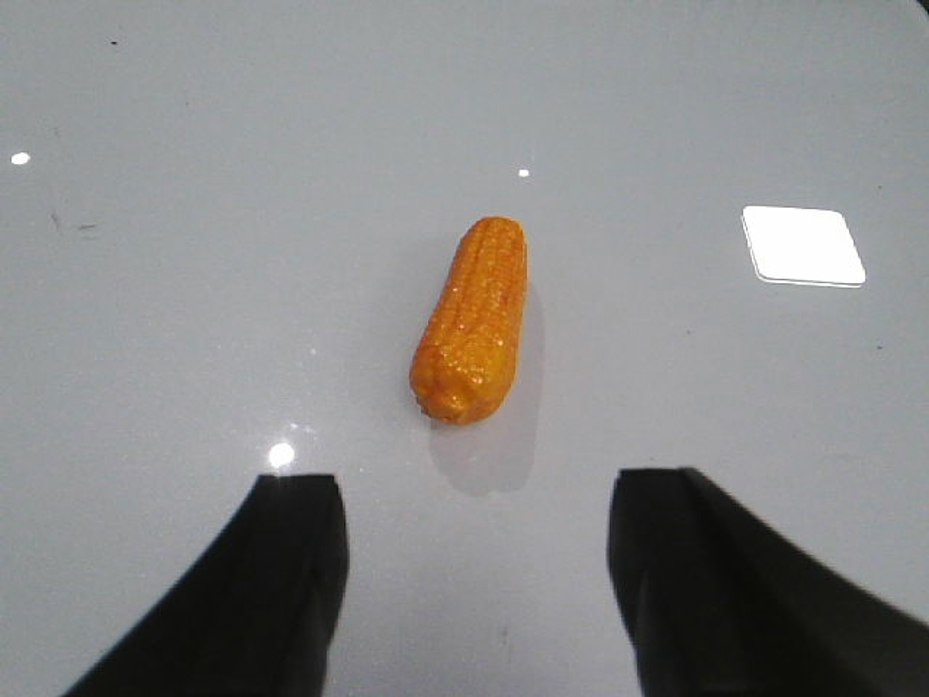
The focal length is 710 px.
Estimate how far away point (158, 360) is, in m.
0.361
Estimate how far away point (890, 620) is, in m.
0.074
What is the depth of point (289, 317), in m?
0.382
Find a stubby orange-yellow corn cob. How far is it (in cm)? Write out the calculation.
Position in the image: (462, 371)
Endpoints: (437, 304), (518, 337)
Size in the image = √((518 − 437)² + (337 − 304)²) = 87 px
Physical size ≈ 4.1 cm
Depth = focal length × physical size / size in the image = 710 × 4.1 / 87 = 33.5 cm
